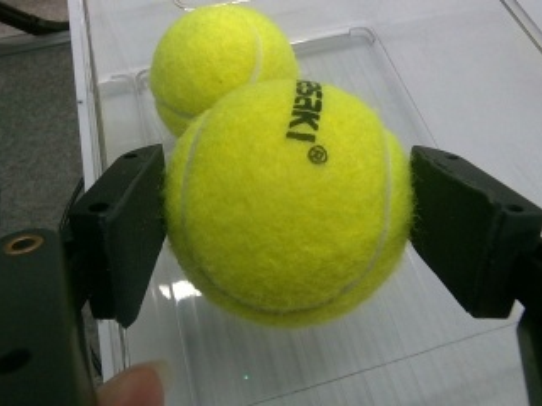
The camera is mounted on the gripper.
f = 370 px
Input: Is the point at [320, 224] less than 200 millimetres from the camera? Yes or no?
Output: Yes
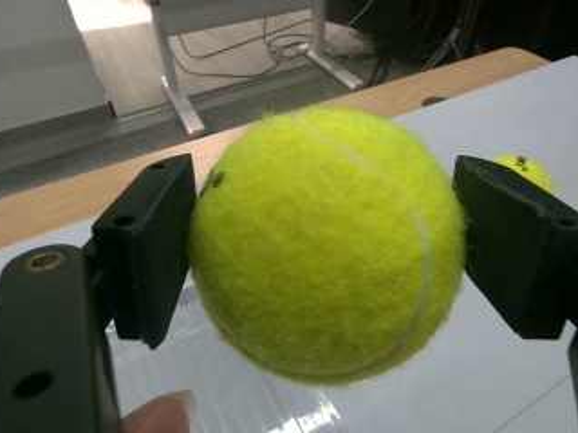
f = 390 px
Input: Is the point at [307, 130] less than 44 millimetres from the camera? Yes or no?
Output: No
